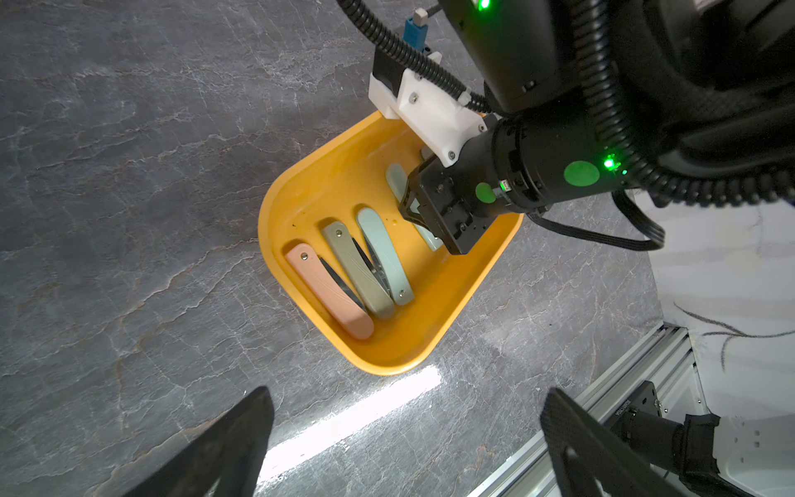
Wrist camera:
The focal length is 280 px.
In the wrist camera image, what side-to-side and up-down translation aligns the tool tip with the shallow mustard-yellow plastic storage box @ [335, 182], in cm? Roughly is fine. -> 6 left, 2 up
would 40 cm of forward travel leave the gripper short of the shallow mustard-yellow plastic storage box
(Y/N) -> N
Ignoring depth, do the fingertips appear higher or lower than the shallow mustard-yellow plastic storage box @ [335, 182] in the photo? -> lower
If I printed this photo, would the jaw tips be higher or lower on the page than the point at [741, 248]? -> lower
